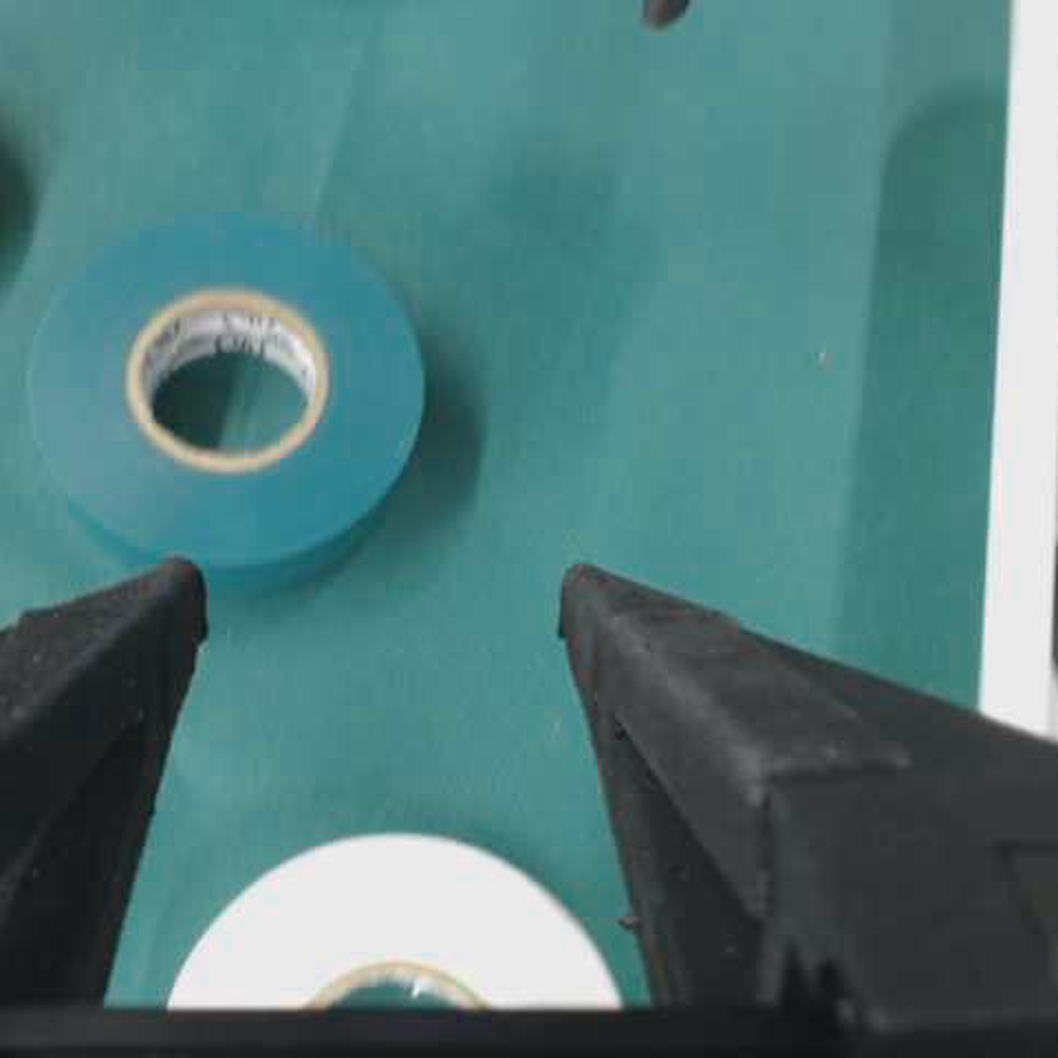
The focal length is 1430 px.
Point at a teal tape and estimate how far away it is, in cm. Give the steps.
Location: (208, 285)
Edge pixels: (49, 312), (399, 470)
Span in pixels = sqrt((399 - 49)^2 + (470 - 312)^2) = 384 px
Real span ≈ 7.1 cm
Depth = focal length * real span / span in pixels = 1430 * 7.1 / 384 = 26.4 cm
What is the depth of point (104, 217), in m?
0.292
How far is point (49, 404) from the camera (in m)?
0.255
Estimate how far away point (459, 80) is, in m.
0.311
